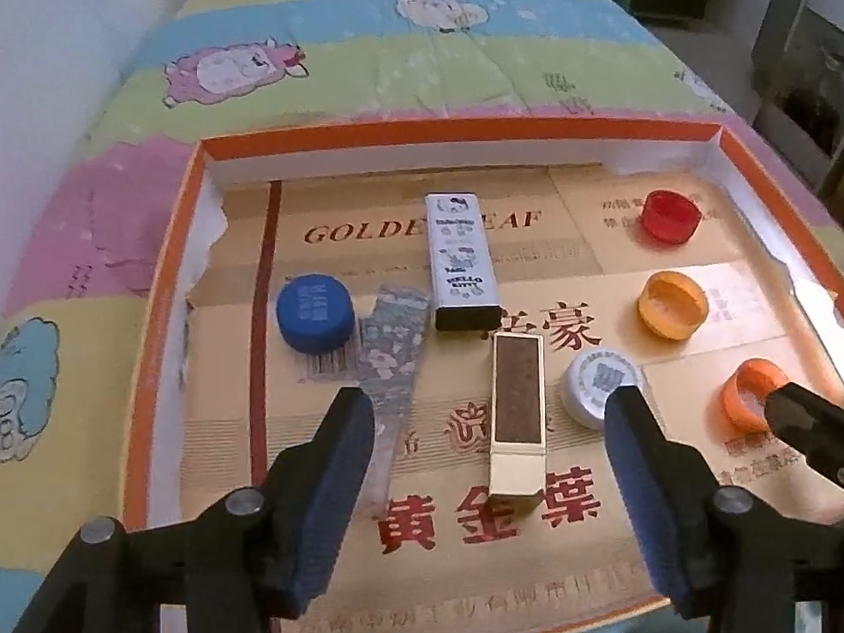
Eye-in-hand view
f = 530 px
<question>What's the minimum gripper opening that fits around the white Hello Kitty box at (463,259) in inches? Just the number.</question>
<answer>1.0</answer>
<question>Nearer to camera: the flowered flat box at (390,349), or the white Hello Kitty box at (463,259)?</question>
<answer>flowered flat box</answer>
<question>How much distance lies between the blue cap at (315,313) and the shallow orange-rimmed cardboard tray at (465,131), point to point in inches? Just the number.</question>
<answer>5.0</answer>
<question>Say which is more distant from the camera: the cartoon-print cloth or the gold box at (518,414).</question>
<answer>cartoon-print cloth</answer>
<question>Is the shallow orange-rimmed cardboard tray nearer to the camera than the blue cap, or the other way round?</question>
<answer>blue cap</answer>
